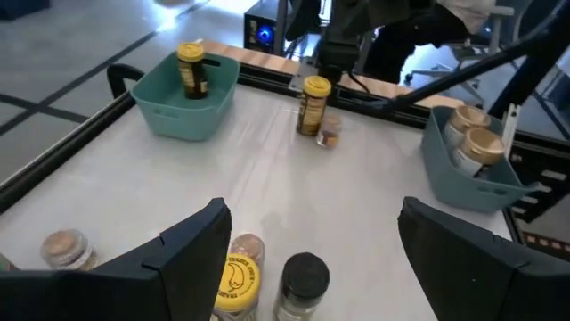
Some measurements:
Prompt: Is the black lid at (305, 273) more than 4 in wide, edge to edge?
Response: no

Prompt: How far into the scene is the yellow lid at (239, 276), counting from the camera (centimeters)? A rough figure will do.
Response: about 25 cm

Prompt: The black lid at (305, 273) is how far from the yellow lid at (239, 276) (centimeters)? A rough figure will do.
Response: about 6 cm

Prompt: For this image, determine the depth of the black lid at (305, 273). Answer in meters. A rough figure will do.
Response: about 0.27 m

